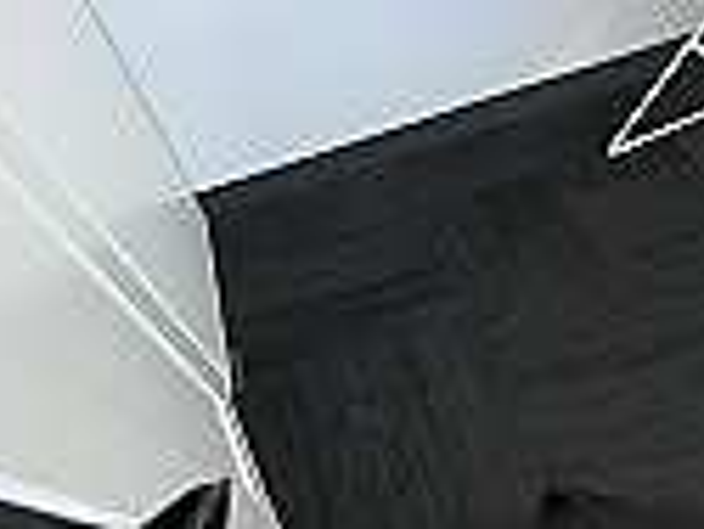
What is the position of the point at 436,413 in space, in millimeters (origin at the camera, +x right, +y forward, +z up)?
(170, 1025, -306)

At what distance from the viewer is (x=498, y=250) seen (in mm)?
1244

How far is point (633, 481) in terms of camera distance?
926 mm

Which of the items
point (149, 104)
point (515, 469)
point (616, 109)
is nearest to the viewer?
point (515, 469)

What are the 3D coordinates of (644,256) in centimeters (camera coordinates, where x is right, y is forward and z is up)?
(66.5, 119.5, 1.9)

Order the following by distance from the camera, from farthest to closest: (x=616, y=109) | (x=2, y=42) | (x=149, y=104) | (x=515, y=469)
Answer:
1. (x=616, y=109)
2. (x=149, y=104)
3. (x=515, y=469)
4. (x=2, y=42)

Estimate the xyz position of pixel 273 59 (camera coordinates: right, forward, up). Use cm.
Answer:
(-19.4, 119.0, 50.2)

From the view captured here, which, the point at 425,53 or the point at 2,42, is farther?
the point at 425,53

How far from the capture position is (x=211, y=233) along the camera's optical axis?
1394 mm

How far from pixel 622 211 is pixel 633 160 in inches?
7.24

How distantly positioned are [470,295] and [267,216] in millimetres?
599

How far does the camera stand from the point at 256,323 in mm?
1192

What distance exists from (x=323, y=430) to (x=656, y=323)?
2.401 feet

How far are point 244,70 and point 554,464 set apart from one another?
1.087 m

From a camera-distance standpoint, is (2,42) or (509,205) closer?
(2,42)

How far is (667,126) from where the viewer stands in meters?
1.418

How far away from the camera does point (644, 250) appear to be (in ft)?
3.945

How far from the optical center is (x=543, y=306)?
1.145 meters

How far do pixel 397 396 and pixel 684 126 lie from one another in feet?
3.582

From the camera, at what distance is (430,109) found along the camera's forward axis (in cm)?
144.6

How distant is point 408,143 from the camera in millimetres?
1497

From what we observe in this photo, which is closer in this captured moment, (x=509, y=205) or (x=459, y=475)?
(x=459, y=475)

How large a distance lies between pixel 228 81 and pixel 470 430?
97.0 centimetres
